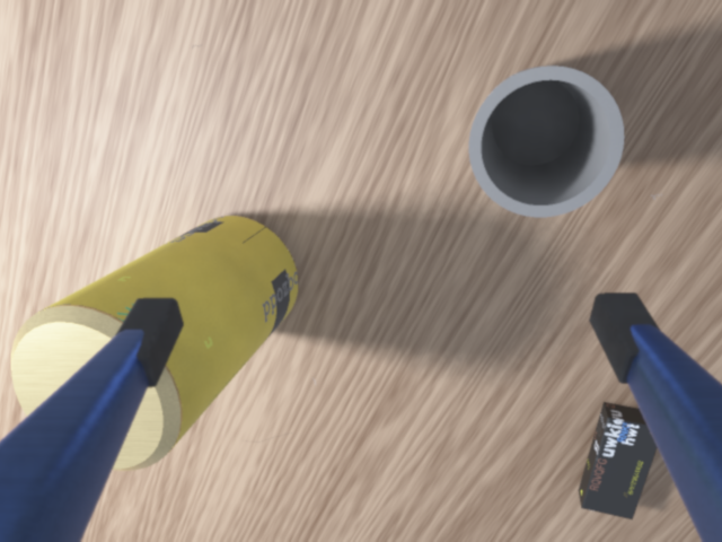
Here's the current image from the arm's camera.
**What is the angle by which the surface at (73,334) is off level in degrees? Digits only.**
0

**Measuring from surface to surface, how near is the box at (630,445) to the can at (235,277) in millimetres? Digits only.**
165

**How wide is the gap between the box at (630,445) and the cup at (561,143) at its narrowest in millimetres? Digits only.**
121

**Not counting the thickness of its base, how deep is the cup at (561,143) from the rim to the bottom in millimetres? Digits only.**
66

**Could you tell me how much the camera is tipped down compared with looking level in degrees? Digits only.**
65

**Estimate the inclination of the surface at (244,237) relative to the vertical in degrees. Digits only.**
0

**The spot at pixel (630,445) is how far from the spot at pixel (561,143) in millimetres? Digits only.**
149

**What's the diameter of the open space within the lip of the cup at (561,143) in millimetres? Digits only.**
39

